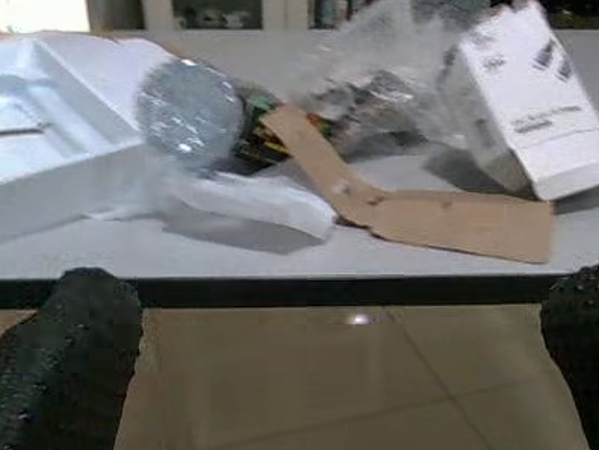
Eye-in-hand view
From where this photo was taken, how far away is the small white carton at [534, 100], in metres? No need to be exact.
The depth is 0.34 metres.
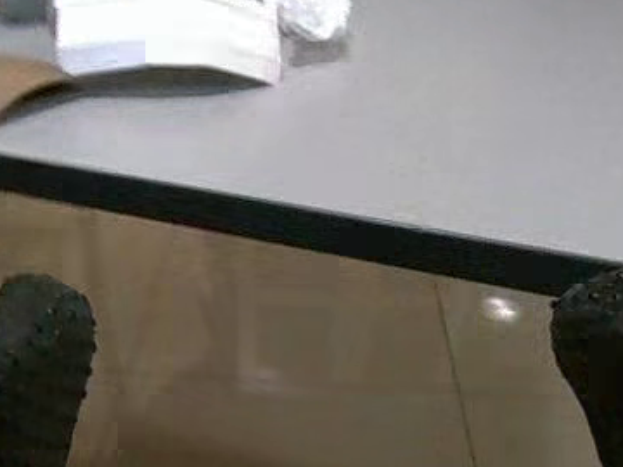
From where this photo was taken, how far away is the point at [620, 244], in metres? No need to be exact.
The depth is 0.22 metres.
